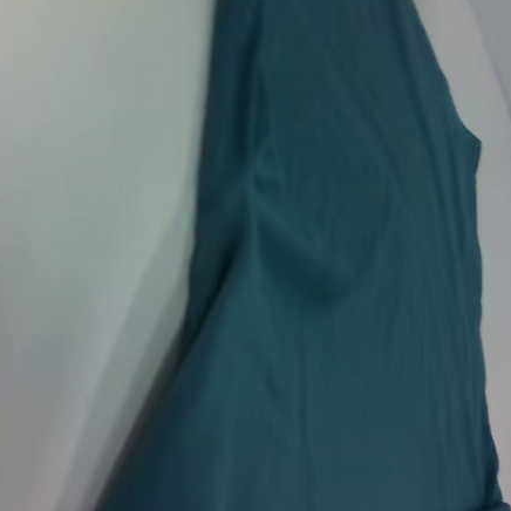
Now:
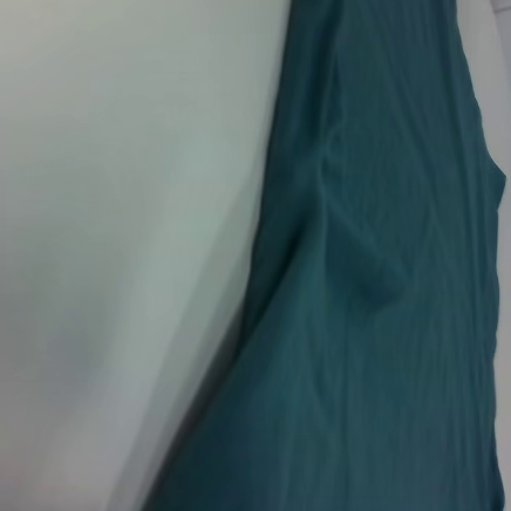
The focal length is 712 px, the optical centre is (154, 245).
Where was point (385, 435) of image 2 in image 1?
[352, 425]
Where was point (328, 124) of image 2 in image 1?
[257, 142]
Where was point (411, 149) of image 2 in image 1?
[365, 138]
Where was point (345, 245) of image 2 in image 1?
[287, 254]
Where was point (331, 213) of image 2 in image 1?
[268, 227]
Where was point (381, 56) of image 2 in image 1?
[322, 54]
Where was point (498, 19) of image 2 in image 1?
out of view
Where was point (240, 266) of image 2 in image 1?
[174, 295]
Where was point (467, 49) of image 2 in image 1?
[427, 21]
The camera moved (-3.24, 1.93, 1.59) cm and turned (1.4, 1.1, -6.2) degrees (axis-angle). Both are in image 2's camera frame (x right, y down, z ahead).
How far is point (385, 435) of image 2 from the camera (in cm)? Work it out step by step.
In image 1: (352, 425)
Lens distortion: small
With the camera's turn undone = (352, 425) rotated by (-1.4, -1.1, 6.2) degrees = (317, 462)
Shift in x = 317 - 385 = -68 px
Pixels from centre = 317 - 154 = 163 px
Depth = (focal length * move right - pixels from centre * move ahead) / shift = (712 * (-3.24) - 163 * 1.59) / (-68) = (-2306.88 - 259.17) / (-68) = -2566.05 / (-68) = 37.7 cm
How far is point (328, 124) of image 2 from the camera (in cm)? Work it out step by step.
In image 1: (257, 142)
Lens distortion: small
With the camera's turn undone = (257, 142) rotated by (-1.4, -1.1, 6.2) degrees = (252, 171)
Shift in x = 252 - 328 = -76 px
Pixels from centre = 252 - 154 = 98 px
Depth = (focal length * move right - pixels from centre * move ahead) / shift = (712 * (-3.24) - 98 * 1.59) / (-76) = (-2306.88 - 155.82) / (-76) = -2462.7 / (-76) = 32.4 cm
